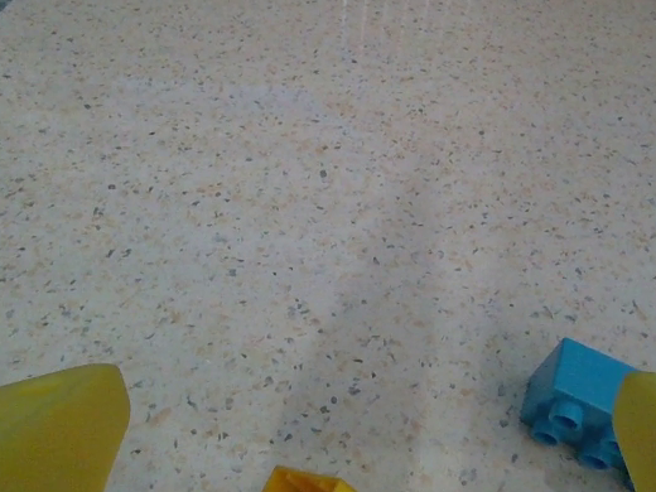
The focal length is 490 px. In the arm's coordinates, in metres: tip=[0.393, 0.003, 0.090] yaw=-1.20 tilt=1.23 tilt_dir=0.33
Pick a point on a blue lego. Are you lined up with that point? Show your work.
Blue lego: pixel (577, 400)
Going straight down, the gripper lands at: (348, 484)
Offset right in the picture: about 0.067 m
Offset up in the picture: about 0.022 m
Picture right, in the arm's axes = (cos(yaw), sin(yaw)) = (cos(-1.20), sin(-1.20)) = (0.362, -0.932)
Picture up, in the arm's axes = (-sin(yaw), cos(yaw)) = (0.932, 0.362)
Move = offset right * picture right + offset up * picture up = 0.067 * (0.362, -0.932) + 0.022 * (0.932, 0.362) = (0.045, -0.054) m
Target = tip + move = (0.393, 0.003) + (0.045, -0.054) = (0.438, -0.051) m
Distance to move = sqrt(0.045^2 + (-0.054)^2) = 0.070 m
Lined up (within 0.02 m)? 0.070 >= 0.02, so no
